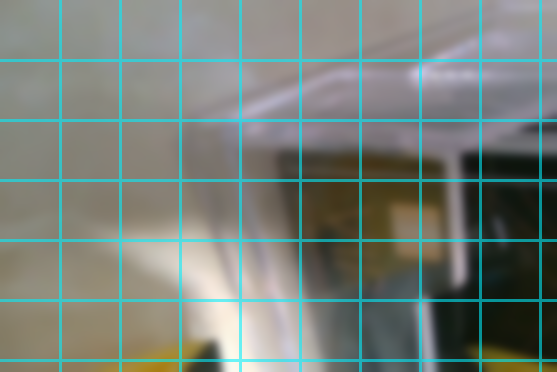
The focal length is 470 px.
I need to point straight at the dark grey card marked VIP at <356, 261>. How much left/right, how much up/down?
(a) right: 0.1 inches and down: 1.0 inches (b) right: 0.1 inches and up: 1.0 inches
b
